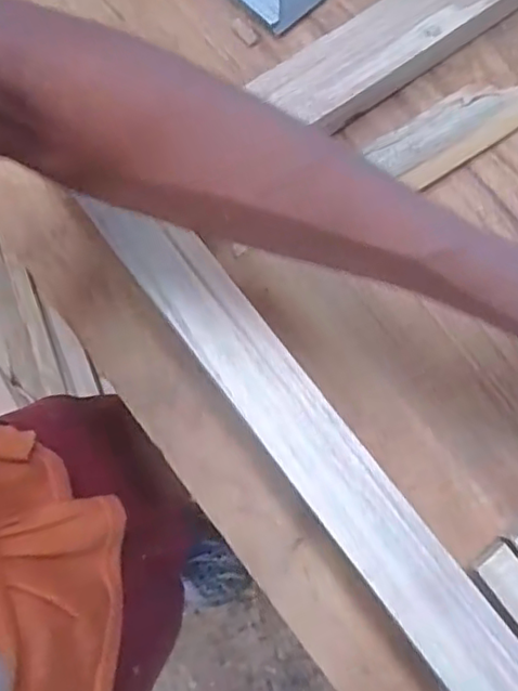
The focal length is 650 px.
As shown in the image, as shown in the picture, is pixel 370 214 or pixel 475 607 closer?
pixel 370 214

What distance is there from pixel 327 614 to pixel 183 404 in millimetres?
137

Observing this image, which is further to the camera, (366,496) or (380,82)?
(380,82)

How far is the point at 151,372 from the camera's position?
0.395 meters

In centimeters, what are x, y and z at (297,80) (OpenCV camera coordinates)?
(2.3, -16.1, 38.0)

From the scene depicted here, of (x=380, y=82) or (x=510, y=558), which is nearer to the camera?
(x=510, y=558)

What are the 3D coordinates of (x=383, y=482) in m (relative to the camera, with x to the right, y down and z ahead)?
(0.063, 0.068, 0.334)

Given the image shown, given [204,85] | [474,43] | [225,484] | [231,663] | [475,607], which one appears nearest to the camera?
[204,85]

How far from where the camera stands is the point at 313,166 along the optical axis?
25.5 centimetres

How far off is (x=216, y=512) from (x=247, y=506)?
0.69 inches

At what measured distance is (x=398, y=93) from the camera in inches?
16.27

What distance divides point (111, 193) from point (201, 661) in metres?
1.266

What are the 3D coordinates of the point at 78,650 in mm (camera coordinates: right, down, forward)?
(-113, 194, 463)

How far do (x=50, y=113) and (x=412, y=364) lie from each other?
0.244 metres

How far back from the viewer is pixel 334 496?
330mm

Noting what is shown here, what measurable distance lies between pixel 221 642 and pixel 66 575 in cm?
100.2

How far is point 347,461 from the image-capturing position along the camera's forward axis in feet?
1.099

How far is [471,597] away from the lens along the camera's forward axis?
0.322m

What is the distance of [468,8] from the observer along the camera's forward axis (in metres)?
0.387

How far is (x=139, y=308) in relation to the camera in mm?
402

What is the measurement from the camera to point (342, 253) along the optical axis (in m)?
0.272

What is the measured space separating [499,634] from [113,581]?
0.278 m

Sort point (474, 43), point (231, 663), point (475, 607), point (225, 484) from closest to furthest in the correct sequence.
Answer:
point (475, 607), point (225, 484), point (474, 43), point (231, 663)
